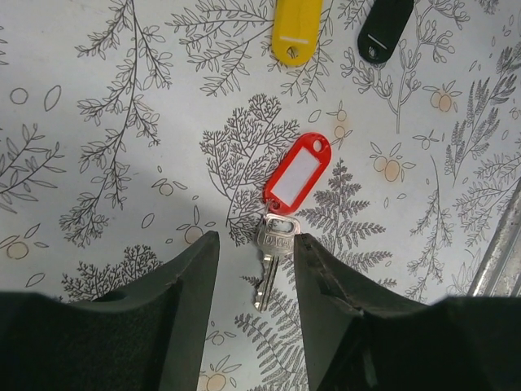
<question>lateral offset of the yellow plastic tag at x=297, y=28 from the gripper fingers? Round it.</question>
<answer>2 centimeters to the right</answer>
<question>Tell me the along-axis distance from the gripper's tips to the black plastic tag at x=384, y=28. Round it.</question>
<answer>10 centimeters</answer>
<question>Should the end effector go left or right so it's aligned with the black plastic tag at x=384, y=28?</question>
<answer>Right</answer>
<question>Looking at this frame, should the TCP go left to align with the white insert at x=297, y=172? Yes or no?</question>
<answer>No</answer>
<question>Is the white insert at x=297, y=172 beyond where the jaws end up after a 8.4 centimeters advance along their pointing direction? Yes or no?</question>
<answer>No</answer>
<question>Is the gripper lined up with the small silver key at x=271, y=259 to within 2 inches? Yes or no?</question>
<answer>Yes</answer>
